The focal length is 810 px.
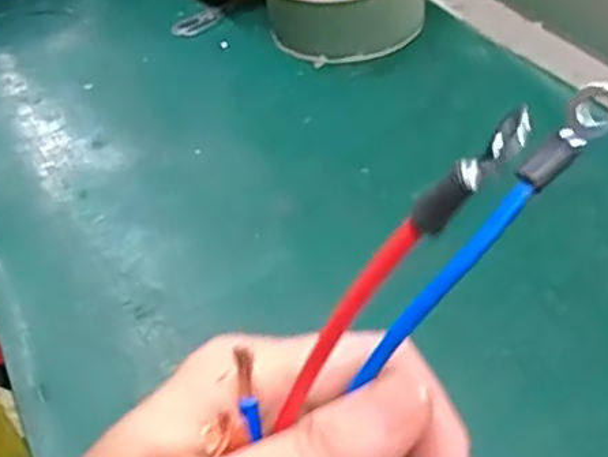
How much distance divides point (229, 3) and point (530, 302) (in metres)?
0.40

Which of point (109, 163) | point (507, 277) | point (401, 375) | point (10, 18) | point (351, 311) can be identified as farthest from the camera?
point (10, 18)

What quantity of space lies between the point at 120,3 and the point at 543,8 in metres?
0.42

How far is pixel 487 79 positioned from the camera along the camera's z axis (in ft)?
1.86

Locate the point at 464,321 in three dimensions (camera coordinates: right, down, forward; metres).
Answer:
(0.081, 0.047, 0.409)

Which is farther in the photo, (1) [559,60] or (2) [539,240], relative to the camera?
(1) [559,60]

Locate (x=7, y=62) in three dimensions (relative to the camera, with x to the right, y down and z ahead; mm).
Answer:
(-250, -140, 694)

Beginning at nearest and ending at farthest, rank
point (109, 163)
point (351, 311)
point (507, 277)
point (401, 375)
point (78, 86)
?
point (351, 311) < point (401, 375) < point (507, 277) < point (109, 163) < point (78, 86)

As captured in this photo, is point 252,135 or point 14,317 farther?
point 252,135

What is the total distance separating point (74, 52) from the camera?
681 millimetres

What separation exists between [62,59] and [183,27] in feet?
0.34

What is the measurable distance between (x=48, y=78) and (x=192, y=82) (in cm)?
12.3

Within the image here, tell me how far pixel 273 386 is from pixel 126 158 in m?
0.38

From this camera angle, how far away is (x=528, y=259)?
17.07 inches

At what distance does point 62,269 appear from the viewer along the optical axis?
483 mm

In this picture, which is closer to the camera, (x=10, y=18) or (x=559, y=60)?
(x=559, y=60)

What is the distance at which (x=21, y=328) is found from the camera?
452 mm

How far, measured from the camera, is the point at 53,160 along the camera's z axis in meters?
0.57

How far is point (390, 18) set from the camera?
61.7 cm

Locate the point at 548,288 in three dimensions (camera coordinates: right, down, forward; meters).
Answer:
(0.129, 0.032, 0.426)

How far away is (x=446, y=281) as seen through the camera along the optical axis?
183 mm

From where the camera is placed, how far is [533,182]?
0.18 meters

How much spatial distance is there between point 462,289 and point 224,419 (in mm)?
255
